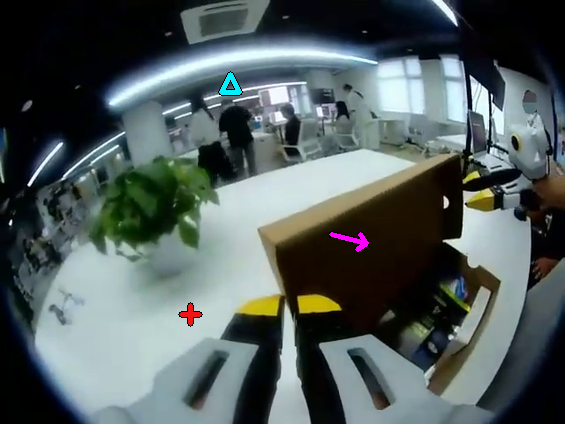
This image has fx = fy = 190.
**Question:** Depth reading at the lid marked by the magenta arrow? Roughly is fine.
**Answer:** 147 mm

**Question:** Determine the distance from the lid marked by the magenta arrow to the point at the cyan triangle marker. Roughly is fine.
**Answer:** 5881 mm

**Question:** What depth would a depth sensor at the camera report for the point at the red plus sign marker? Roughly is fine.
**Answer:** 305 mm

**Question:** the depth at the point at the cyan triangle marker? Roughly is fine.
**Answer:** 4330 mm

